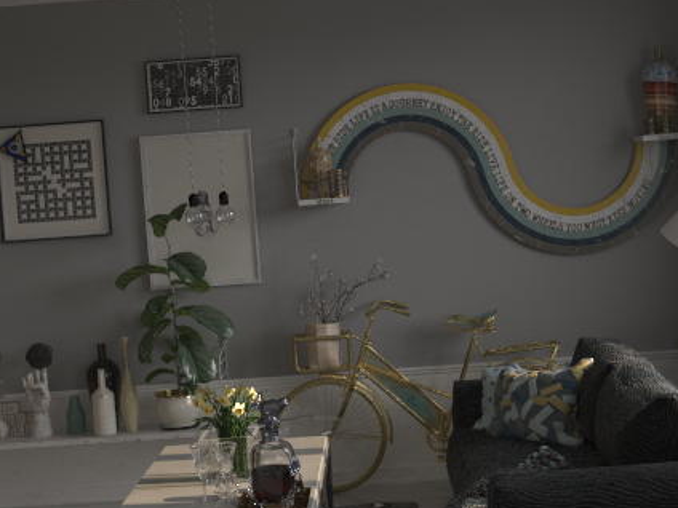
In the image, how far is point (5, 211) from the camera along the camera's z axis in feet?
24.2

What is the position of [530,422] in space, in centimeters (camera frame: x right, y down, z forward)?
(83, 73, 614)

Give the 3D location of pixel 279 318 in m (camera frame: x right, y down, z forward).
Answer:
(-0.31, 0.34, 7.40)

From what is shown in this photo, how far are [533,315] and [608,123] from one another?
1065 mm

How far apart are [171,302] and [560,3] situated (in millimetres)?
2542

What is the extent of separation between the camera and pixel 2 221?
7.37 meters

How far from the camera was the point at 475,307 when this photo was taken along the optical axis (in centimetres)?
737

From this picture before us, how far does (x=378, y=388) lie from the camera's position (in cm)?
740

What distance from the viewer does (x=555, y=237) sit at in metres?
7.30

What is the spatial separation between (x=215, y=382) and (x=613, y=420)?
8.90 feet

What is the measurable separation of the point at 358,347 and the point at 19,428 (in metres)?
1.81

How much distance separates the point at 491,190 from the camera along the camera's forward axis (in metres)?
7.29

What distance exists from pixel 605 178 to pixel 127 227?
8.19ft

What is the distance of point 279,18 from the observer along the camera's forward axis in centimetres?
730

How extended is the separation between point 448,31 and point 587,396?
88.0 inches

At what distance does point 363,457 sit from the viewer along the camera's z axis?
24.4 ft

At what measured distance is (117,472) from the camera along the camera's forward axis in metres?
7.47

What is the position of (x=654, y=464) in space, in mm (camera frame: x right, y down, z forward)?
(1061, 705, 4778)
